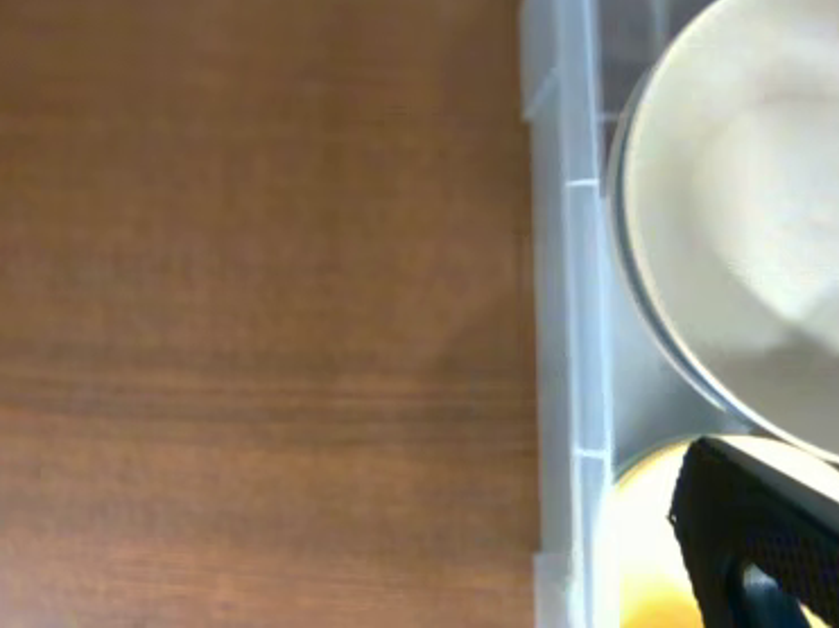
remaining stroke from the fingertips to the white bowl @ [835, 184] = 0.238 meters.
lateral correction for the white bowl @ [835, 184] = Right.
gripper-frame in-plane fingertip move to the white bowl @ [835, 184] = 0.231 meters right and 0.059 meters down.
